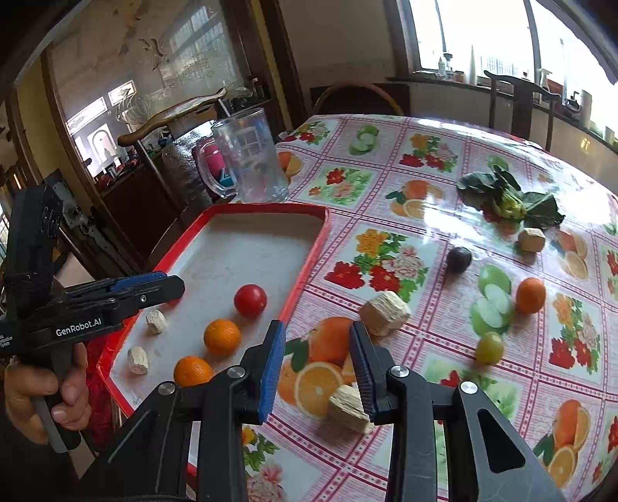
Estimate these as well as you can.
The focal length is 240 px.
How far is the surface at column 412, row 348 from the surface at column 369, row 94? (in centimetres)
=> approx. 171.3 cm
How far is the surface at column 332, row 308 from the surface at column 218, row 268? (in centimetres)
=> approx. 15.8 cm
How far is the surface at column 347, row 97 from the surface at column 379, row 274? (in centimetres)
=> approx. 171.7 cm
Which one is more distant from the lens: the surface at column 412, row 348 or the surface at column 379, row 274?
=> the surface at column 379, row 274
Where along the depth axis is the surface at column 329, row 95, counting from the camera? (in centimetres)
=> approx. 147.2 cm
Next: depth of the surface at column 369, row 94 minus depth of the surface at column 218, row 268. (in centimetres)
=> approx. 101.8 cm
